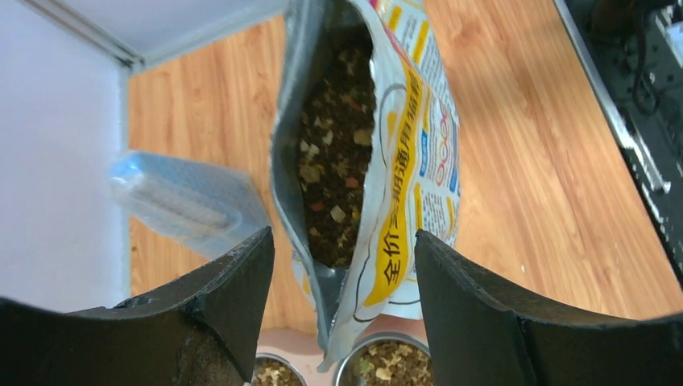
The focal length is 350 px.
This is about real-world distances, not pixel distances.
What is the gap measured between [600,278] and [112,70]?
0.865m

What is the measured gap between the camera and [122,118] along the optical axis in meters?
0.644

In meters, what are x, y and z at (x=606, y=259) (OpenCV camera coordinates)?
(0.282, 0.069, 0.374)

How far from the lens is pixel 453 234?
30.1 centimetres

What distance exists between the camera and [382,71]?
18.1 cm

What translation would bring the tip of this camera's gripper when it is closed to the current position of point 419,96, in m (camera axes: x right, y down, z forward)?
(0.049, -0.084, 0.081)

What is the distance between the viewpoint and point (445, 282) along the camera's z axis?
4.09 inches

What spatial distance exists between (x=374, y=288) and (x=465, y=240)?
255mm

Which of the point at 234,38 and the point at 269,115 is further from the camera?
the point at 234,38

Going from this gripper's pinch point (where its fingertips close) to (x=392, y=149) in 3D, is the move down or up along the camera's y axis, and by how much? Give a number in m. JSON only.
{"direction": "up", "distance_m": 0.043}

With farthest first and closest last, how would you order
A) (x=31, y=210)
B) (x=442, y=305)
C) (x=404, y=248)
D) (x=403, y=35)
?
(x=31, y=210) → (x=403, y=35) → (x=404, y=248) → (x=442, y=305)

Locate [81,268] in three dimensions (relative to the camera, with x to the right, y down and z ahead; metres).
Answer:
(-0.401, 0.108, 0.518)

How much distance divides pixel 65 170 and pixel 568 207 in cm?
71.0

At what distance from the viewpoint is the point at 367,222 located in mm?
172

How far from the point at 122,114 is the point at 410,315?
0.651 m

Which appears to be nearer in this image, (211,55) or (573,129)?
(573,129)

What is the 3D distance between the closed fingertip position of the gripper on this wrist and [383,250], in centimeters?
5.9

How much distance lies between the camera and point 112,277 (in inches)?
21.89

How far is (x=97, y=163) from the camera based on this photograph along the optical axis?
59.2cm

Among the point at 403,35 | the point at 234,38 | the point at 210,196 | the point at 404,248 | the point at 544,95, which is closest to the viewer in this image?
the point at 404,248

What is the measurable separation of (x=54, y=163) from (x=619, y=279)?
30.17 inches

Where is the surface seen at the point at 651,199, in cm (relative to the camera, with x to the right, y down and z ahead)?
(33.1, 0.3, 37.4)

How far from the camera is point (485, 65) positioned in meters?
0.462

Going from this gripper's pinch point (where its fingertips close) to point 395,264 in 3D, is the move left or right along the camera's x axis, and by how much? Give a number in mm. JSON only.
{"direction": "right", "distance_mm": 30}

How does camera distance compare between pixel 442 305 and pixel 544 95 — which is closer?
pixel 442 305

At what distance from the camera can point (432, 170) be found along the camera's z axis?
0.865ft

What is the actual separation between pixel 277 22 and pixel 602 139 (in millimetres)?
508
